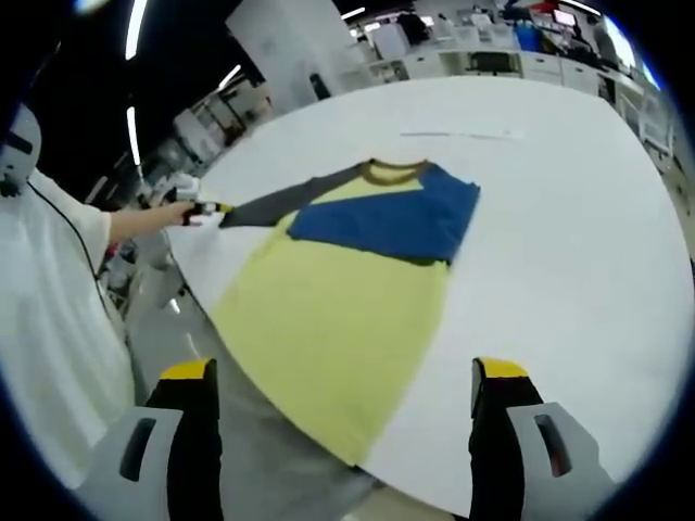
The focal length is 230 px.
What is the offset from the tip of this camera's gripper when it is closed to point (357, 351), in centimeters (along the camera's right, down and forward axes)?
(0.4, 4.4, 11.2)

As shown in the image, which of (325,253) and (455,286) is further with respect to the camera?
(325,253)

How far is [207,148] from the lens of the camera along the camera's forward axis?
170.98 inches

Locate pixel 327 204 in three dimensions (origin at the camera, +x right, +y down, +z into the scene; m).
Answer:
(-0.031, -0.106, 0.423)

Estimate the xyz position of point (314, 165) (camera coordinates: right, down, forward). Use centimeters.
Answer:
(-7.8, -25.3, 57.1)

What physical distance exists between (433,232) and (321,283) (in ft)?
0.543

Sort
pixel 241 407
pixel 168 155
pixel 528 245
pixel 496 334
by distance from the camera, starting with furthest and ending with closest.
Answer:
pixel 168 155
pixel 241 407
pixel 528 245
pixel 496 334

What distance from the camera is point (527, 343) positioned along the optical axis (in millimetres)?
161

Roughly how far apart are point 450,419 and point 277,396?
20.0cm

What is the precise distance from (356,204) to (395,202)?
71 millimetres

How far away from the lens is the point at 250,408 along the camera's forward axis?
255mm

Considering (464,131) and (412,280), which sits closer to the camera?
(412,280)

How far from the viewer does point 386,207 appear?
34.8 centimetres

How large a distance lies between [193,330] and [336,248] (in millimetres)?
367

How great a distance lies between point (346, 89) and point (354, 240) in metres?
2.866

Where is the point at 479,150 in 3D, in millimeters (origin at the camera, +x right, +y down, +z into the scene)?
(253, -207, 340)

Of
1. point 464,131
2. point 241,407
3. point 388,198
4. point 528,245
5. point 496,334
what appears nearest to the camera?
point 496,334

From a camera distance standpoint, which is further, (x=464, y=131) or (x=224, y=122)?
(x=224, y=122)

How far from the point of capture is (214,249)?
55.9cm

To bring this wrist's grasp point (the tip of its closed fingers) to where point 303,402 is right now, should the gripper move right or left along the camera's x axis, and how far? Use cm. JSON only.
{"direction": "left", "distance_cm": 5.7}

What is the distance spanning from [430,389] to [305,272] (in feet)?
0.782

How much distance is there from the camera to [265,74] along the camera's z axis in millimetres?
2349

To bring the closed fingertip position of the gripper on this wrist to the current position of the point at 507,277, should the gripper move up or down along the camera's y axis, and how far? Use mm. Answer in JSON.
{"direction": "up", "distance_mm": 37}

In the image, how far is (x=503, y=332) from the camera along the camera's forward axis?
180mm

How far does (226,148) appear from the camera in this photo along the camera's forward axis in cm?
452.5

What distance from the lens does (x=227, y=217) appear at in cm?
64.1

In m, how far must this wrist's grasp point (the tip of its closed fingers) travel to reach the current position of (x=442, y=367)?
0.116
